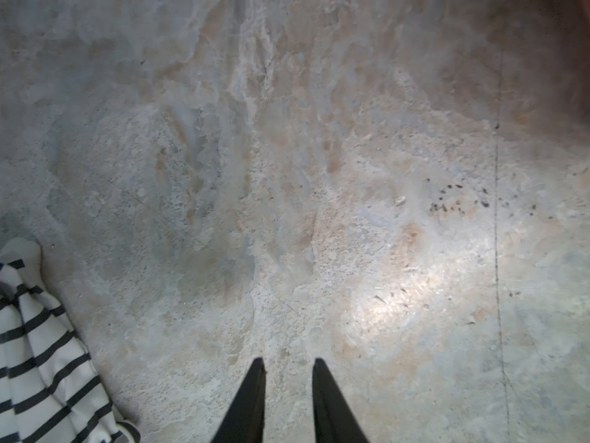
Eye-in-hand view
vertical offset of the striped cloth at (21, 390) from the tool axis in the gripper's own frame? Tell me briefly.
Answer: It's 6.0 centimetres down.
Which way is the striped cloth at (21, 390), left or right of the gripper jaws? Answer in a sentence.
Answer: With respect to the fingers, the striped cloth at (21, 390) is located on the left.
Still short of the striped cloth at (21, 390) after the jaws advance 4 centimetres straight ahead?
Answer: no
